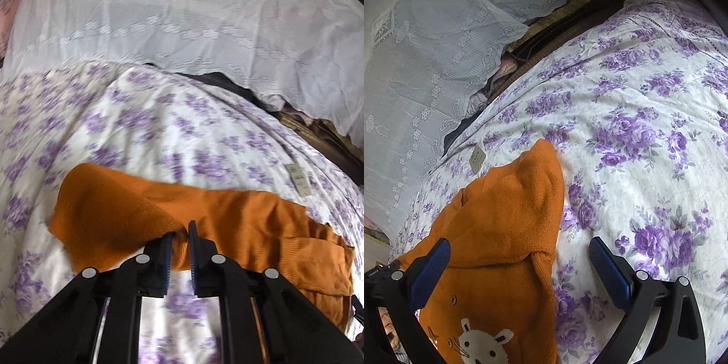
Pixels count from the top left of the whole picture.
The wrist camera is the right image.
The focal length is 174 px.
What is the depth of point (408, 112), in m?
0.57
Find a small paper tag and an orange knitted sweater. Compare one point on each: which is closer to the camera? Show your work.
Small paper tag: at (477, 158), depth ≈ 37.2 cm
Orange knitted sweater: at (508, 224), depth ≈ 16.9 cm
Depths: 16.9 < 37.2
Answer: orange knitted sweater
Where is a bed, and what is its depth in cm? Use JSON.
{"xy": [645, 118], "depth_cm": 11.6}
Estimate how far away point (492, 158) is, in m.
0.32
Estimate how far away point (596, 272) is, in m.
0.10
